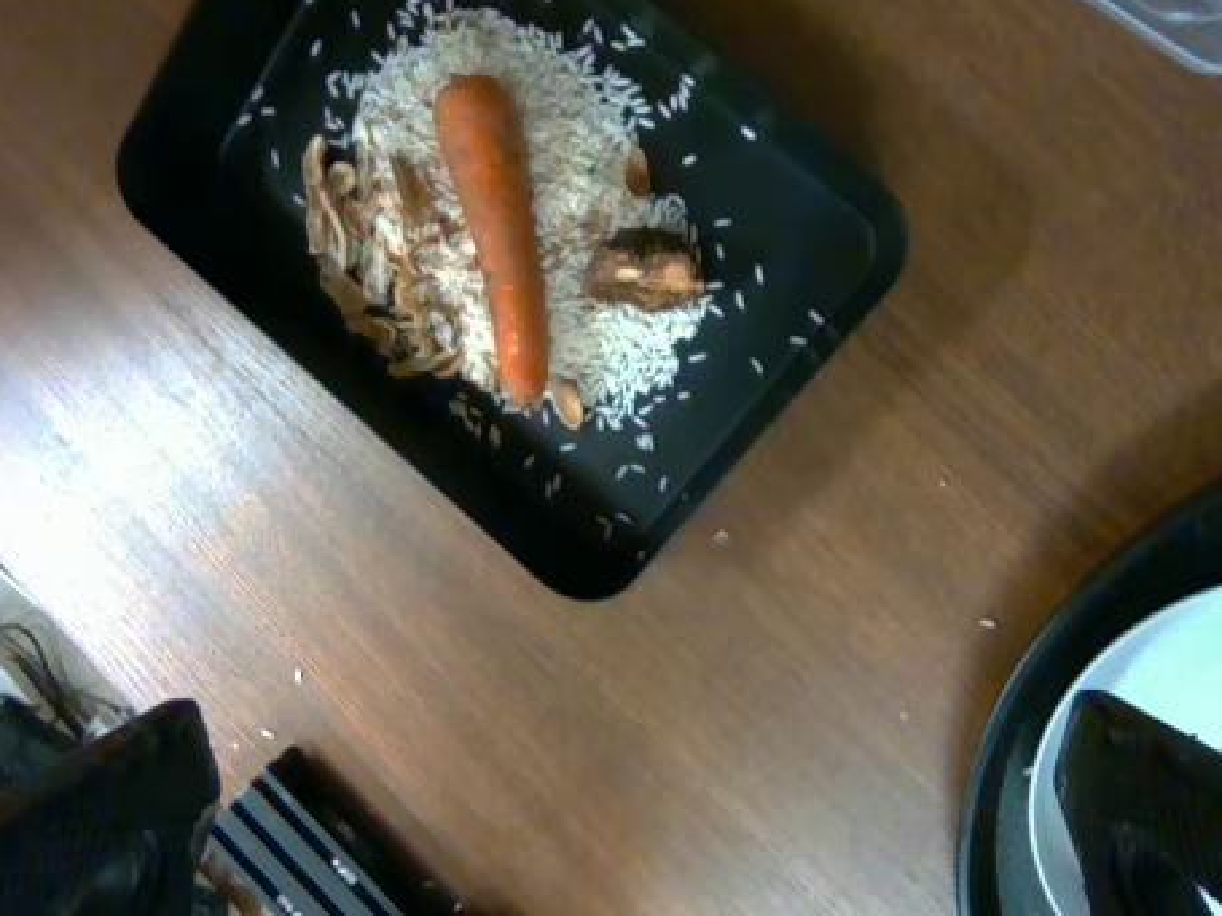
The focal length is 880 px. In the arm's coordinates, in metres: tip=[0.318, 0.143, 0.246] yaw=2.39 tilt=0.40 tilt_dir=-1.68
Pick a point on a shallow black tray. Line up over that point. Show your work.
Shallow black tray: at (817, 221)
Going straight down, the gripper lands at: (803, 435)
Gap right in the image ≈ 0.003 m
Gap up in the image ≈ 0.081 m
Image right, in the arm's axes = (cos(yaw), sin(yaw)) = (cos(2.39), sin(2.39)) = (-0.731, 0.683)
Image up, in the arm's axes = (-sin(yaw), cos(yaw)) = (-0.683, -0.731)
Move = gap right * image right + gap up * image up = 0.003 * (-0.731, 0.683) + 0.081 * (-0.683, -0.731) = (-0.058, -0.057) m
Target = tip + move = (0.318, 0.143) + (-0.058, -0.057) = (0.260, 0.086) m
Distance to move = sqrt((-0.058)^2 + (-0.057)^2) = 0.081 m
Already lined up (within 0.02 m)? 0.081 >= 0.02, so no
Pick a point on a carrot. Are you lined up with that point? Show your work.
Carrot: at (476, 122)
Going straight down, the gripper lands at: (803, 435)
Gap right in the image ≈ -0.120 m
Gap up in the image ≈ 0.115 m
Image right, in the arm's axes = (cos(yaw), sin(yaw)) = (cos(2.39), sin(2.39)) = (-0.731, 0.683)
Image up, in the arm's axes = (-sin(yaw), cos(yaw)) = (-0.683, -0.731)
Move = gap right * image right + gap up * image up = -0.120 * (-0.731, 0.683) + 0.115 * (-0.683, -0.731) = (0.009, -0.166) m
Target = tip + move = (0.318, 0.143) + (0.009, -0.166) = (0.327, -0.023) m
Distance to move = sqrt(0.009^2 + (-0.166)^2) = 0.166 m
Lined up (within 0.02 m)? 0.166 >= 0.02, so no
